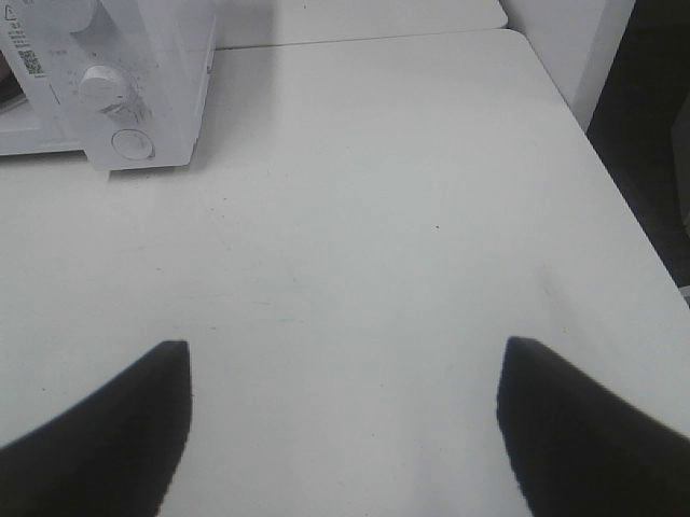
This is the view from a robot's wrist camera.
Input: How much lateral travel brings the tool tip in line with the microwave at (104, 78) (cm)?
Output: 18.4 centimetres left.
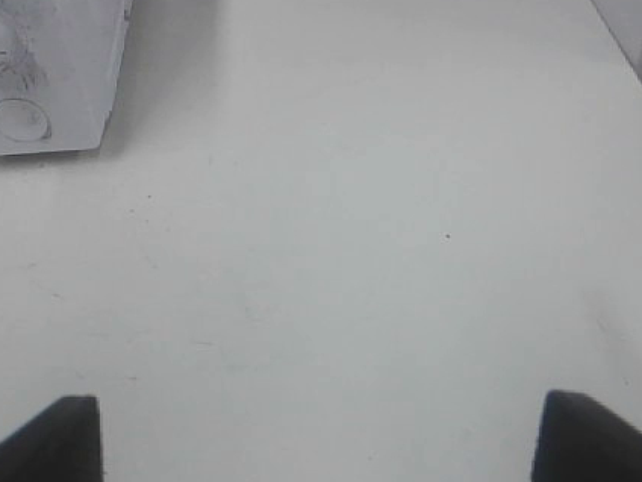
Input: How much lateral travel brings the tool tip in line with the button at (20, 120) (cm)?
Output: 18.7 centimetres left.
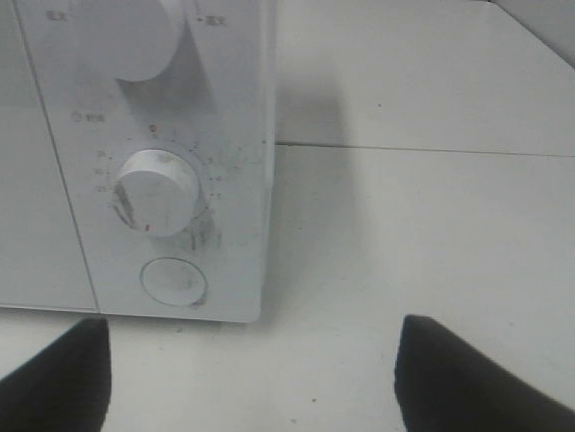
Input: How much lateral travel brings the tool tip in line with the button at (171, 281) (cm)?
Output: 4.1 centimetres left.
